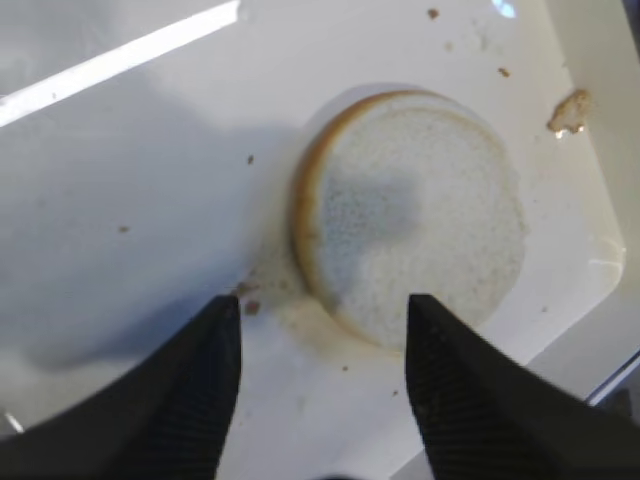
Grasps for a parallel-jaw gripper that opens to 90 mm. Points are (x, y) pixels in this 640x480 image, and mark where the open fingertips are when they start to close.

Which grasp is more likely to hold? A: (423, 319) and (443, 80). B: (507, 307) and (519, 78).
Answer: A

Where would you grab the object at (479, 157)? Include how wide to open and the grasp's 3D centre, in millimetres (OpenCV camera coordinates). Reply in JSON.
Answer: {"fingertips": [[422, 76], [425, 324]], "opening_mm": 90, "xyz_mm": [37, -4, 177]}

